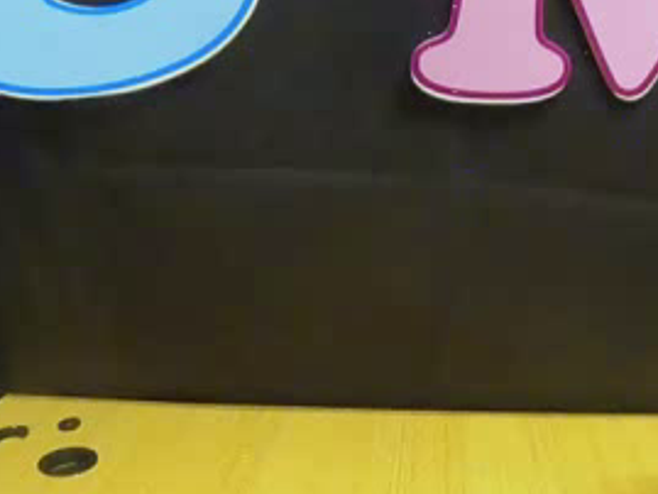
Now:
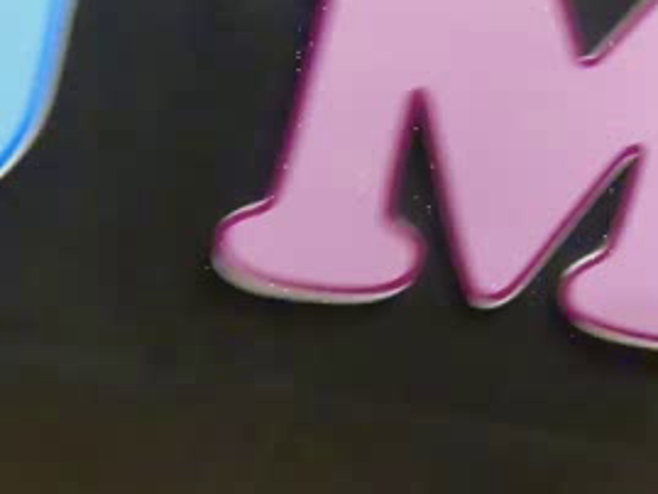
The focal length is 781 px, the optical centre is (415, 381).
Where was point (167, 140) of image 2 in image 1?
[363, 1]
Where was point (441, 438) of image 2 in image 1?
[608, 219]
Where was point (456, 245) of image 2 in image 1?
[597, 55]
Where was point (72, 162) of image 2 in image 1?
[278, 25]
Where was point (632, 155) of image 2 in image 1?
out of view
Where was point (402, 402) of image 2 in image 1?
[573, 189]
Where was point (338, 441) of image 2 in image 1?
[526, 226]
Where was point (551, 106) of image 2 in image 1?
out of view
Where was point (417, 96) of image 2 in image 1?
out of view
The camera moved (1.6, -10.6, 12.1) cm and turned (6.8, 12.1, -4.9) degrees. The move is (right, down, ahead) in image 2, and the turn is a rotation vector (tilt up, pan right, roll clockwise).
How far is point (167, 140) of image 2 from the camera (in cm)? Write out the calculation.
In image 1: (363, 1)
Lens distortion: too large to triangulate
Estimated depth ≈ 40.1 cm
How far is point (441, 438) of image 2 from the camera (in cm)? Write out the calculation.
In image 1: (608, 219)
Lens distortion: too large to triangulate
Estimated depth ≈ 50.0 cm
